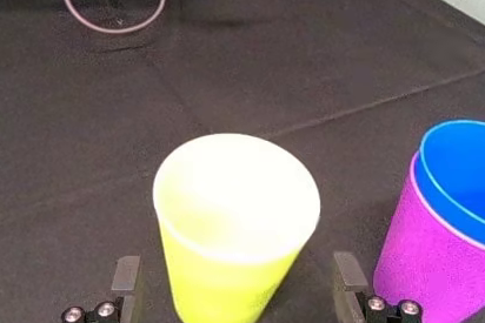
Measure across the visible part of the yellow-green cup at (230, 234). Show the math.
True span ≈ 5.8 cm
Endpoints: (164, 248), (318, 217)
Span in pixels = √((318 − 164)² + (248 − 217)²) = 157 px
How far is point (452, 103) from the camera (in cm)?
37.0
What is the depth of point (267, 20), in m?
0.449
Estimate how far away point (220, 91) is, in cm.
35.9
